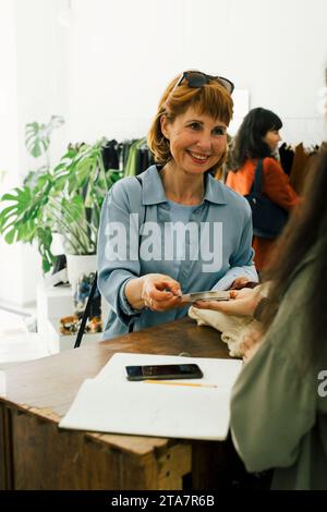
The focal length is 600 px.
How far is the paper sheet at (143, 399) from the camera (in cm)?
116.1
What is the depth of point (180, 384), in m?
1.279
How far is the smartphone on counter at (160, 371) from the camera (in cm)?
132.6
